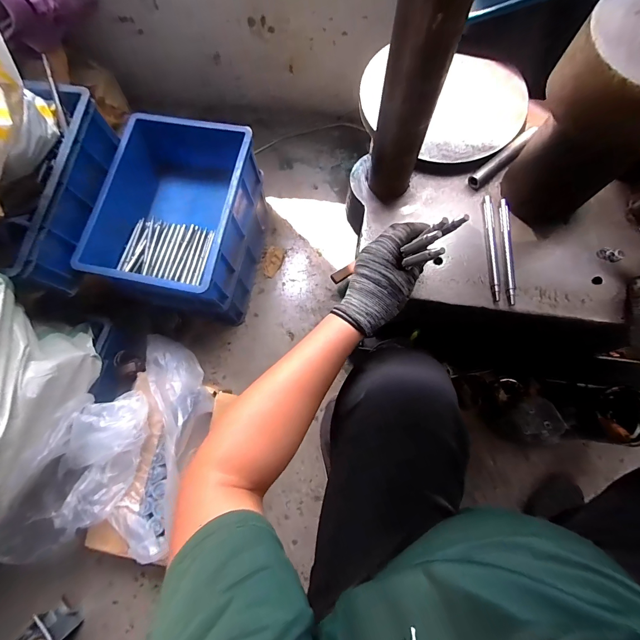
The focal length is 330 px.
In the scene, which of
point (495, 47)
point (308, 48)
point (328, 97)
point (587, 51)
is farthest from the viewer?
point (328, 97)

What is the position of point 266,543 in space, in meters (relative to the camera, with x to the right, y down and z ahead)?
(-0.046, 0.191, 0.285)

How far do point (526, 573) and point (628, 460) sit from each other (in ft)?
2.40

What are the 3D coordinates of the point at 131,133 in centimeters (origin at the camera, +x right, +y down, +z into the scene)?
(-42.8, -42.4, 75.9)

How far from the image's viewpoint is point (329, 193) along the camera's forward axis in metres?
1.05

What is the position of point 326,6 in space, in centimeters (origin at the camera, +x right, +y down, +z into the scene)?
(1.6, -76.1, 81.2)

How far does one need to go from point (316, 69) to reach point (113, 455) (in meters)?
1.11

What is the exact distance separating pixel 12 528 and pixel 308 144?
120.4cm

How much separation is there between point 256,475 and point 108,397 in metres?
0.64

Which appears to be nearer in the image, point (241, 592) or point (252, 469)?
point (241, 592)

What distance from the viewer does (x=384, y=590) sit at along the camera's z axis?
261 millimetres

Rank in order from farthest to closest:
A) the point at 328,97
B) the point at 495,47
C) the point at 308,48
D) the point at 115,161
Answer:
1. the point at 328,97
2. the point at 308,48
3. the point at 115,161
4. the point at 495,47

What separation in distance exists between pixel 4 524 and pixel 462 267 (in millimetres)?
975

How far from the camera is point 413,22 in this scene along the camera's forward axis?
0.964ft

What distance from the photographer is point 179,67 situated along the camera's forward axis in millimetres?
984

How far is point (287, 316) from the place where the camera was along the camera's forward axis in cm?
93.2

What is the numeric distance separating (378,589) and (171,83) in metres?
1.30

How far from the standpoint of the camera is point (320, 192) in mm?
1041

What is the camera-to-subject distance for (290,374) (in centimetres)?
38.8

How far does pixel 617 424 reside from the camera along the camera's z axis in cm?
68.3

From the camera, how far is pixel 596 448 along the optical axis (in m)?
0.82

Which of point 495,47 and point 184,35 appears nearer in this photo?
point 495,47

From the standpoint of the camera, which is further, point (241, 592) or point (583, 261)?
point (583, 261)
